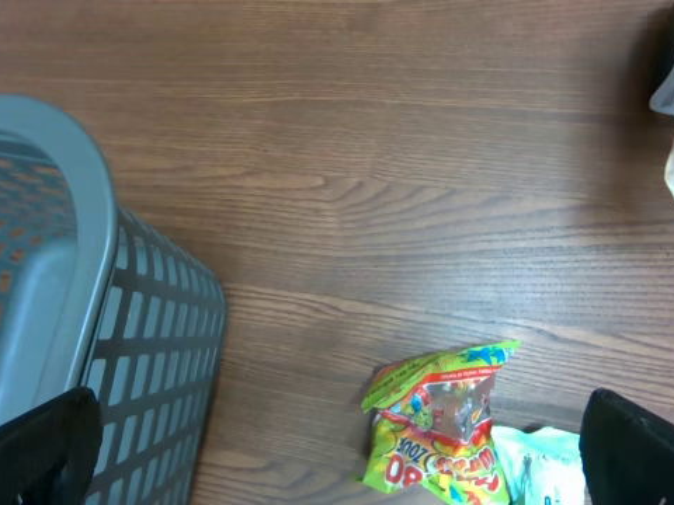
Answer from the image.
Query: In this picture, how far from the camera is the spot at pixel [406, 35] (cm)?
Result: 49.8
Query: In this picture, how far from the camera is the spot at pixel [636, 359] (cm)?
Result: 40.7
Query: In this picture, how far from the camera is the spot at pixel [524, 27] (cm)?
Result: 48.0
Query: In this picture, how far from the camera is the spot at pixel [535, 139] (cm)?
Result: 45.6
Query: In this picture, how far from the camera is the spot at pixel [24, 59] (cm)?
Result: 57.0
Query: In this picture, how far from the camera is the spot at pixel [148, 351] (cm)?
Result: 27.7
